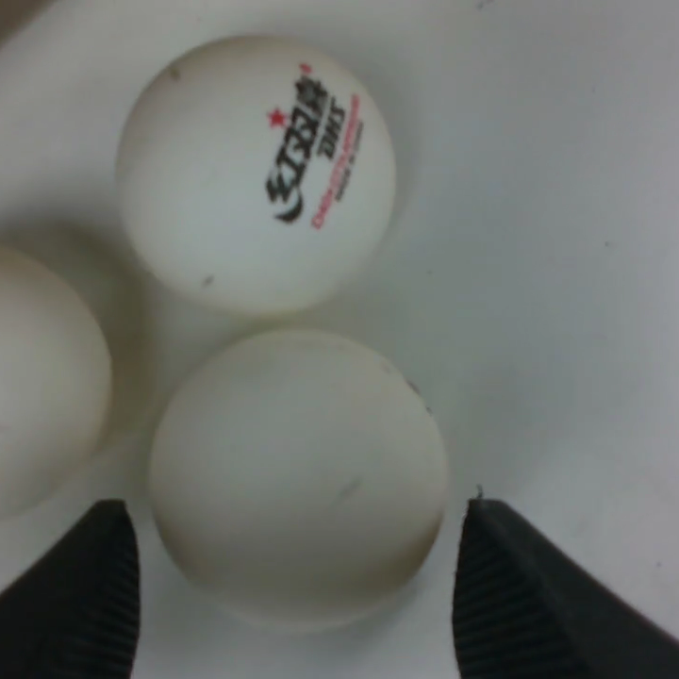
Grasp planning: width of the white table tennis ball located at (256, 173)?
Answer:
3.7 centimetres
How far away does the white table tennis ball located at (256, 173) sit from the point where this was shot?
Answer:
10.5 centimetres
